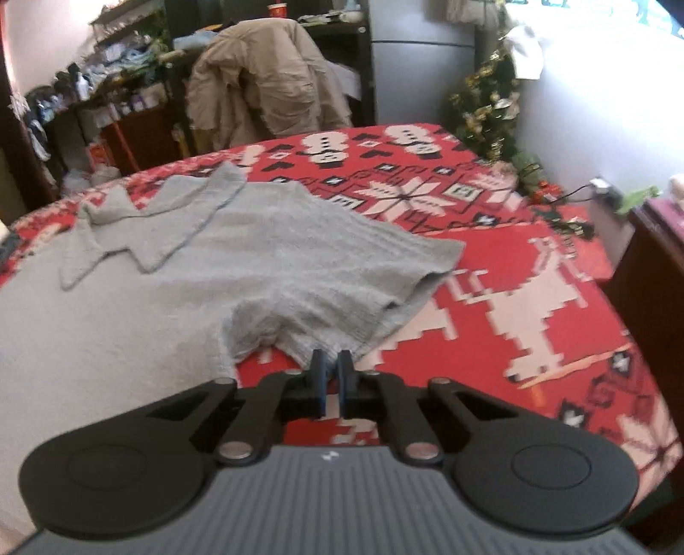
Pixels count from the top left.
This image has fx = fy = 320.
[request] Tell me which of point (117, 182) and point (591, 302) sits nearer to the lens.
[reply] Point (591, 302)
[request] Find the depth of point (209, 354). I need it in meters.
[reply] 0.176 meters
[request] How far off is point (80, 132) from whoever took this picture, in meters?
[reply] 1.569 meters
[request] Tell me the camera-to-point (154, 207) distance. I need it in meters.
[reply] 0.333 meters
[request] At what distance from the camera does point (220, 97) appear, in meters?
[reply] 0.896 meters
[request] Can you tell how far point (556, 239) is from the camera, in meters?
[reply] 0.228 meters
